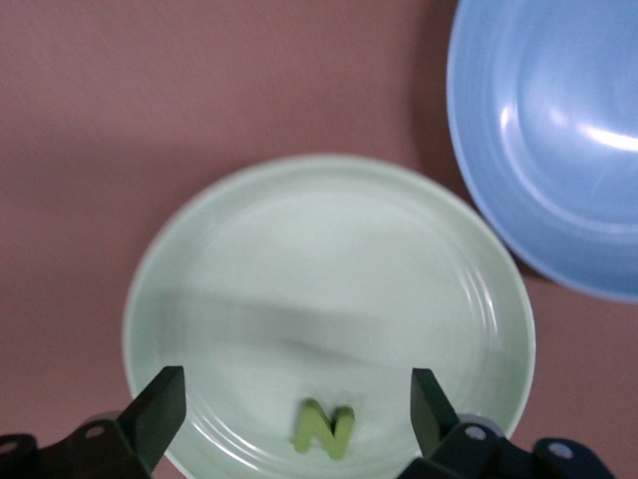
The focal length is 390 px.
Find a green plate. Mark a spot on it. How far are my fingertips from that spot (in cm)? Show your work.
Where the fingertips would meet: pixel (297, 389), depth ~ 16.4 cm
Green plate: pixel (329, 279), depth ~ 19.9 cm
Ahead = object depth - fingertip depth = 19.9 - 16.4 = 3.5 cm
Right of the fingertips ~ 1.4 cm
Down from the fingertips ~ -4.4 cm
Total distance = sqrt(ahead**2 + right**2 + down**2) = sqrt(3.5**2 + 1.4**2 + (-4.4)**2) = 5.8 cm
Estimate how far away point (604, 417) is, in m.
0.216
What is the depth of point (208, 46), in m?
0.181
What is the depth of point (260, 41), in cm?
17.9
